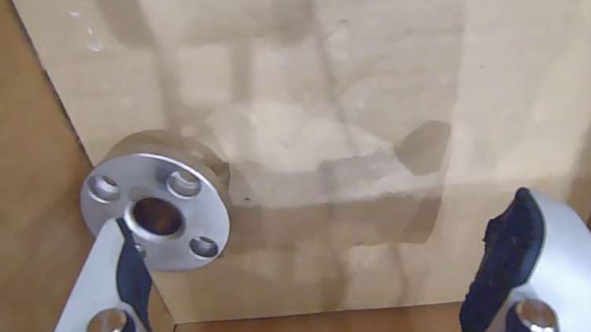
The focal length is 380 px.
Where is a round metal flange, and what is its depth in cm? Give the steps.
Position in the image: (168, 194)
Opposite edges: (100, 163), (226, 241)
Apparent size = sqrt((226 - 100)^2 + (241 - 163)^2) = 148 px
Actual size ≈ 5.2 cm
Distance = focal length * actual size / apparent size = 380 * 5.2 / 148 = 13.4 cm
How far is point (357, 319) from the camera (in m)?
0.201
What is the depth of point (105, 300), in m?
0.088
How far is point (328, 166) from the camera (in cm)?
15.3
